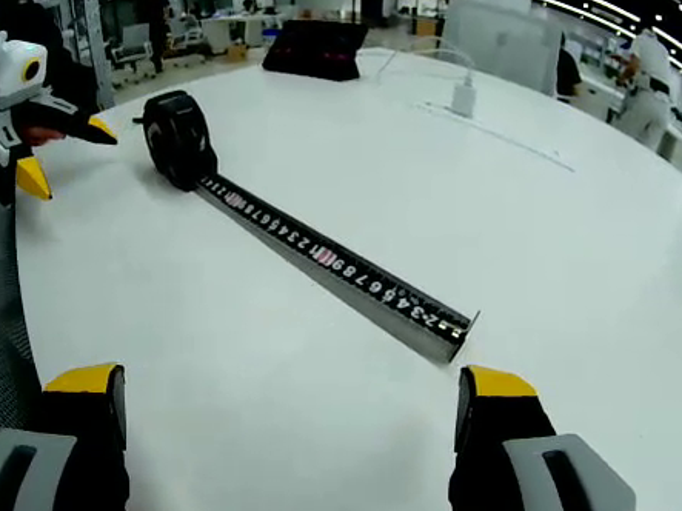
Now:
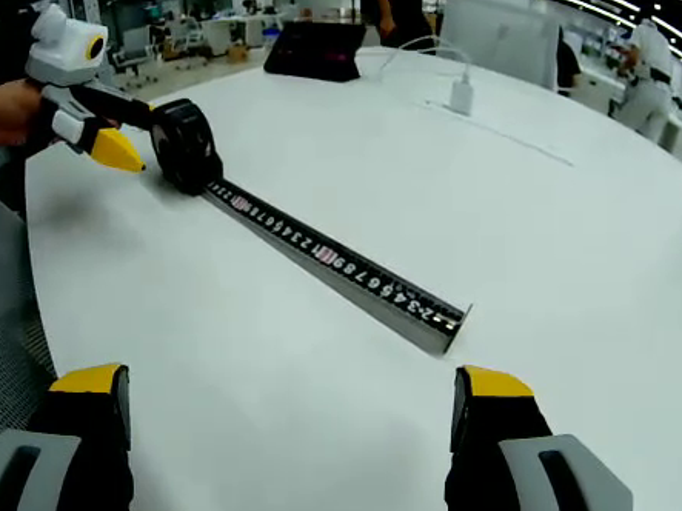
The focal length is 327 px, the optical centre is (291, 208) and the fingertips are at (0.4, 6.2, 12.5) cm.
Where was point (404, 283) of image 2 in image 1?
[407, 288]
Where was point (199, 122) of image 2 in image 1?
[194, 115]
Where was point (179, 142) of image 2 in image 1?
[172, 134]
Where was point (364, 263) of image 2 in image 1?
[364, 266]
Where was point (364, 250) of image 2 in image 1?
[364, 251]
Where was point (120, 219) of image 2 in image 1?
[111, 213]
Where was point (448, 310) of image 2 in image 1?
[454, 317]
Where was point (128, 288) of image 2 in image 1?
[116, 285]
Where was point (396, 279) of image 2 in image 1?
[399, 283]
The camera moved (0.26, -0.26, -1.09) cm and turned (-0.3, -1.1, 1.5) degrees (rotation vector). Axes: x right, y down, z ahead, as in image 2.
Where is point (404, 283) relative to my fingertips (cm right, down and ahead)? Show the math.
In image 1: (407, 288)
Lens distortion: small
Corrected for the turn = (407, 288) rotated by (0.3, 1.1, -1.5) degrees = (416, 284)
Disparity in x = 416 - 404 = 12 px
Pixels from centre = 416 - 291 = 125 px
Depth = (focal length * move right - pixels from centre * move ahead) / disparity = (327 * 0.26 - 125 * (-1.09)) / 12 = (85.02 - (-136.25)) / 12 = 221.27 / 12 = 18.4 cm
Right of the camera ~ 6.7 cm
Down from the camera ~ 4.5 cm
Offset = (right, down, depth) - fingertips = (6.7, 4.5, 18.4) - (0.4, 6.2, 12.5) = (6.3, -1.7, 5.9) cm
Would the fingertips close on that exact spot? no
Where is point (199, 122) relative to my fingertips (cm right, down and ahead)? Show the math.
In image 1: (194, 115)
Lens distortion: small
Corrected for the turn = (194, 115) rotated by (0.3, 1.1, -1.5) degrees = (198, 116)
Disparity in y = 116 - 122 = -6 px, too small to triangulate
Estimated depth ~ 29.3 cm
Right of the camera ~ -8.7 cm
Down from the camera ~ -8.2 cm
Offset = (right, down, depth) - fingertips = (-8.7, -8.2, 29.3) - (0.4, 6.2, 12.5) = (-9.1, -14.4, 16.8) cm
Would the fingertips close on that exact spot? no
